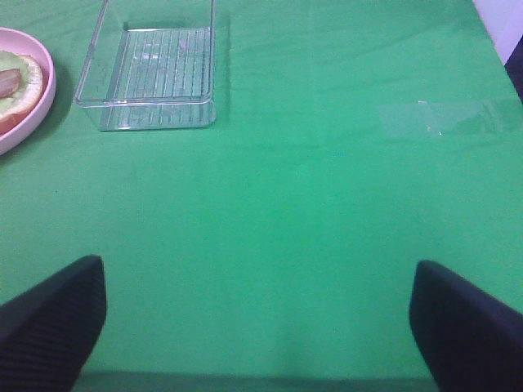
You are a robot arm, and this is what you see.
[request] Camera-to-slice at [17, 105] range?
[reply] About 42.3 cm.
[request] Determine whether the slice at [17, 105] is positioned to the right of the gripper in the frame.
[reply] No
